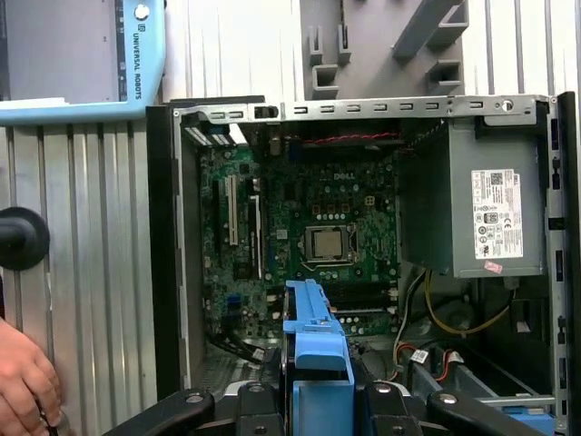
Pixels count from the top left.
Side to side, the width of the white sticker at pixel (495,186) is about 4 centimeters.
The estimated length of the white sticker at pixel (495,186) is 8 centimeters.
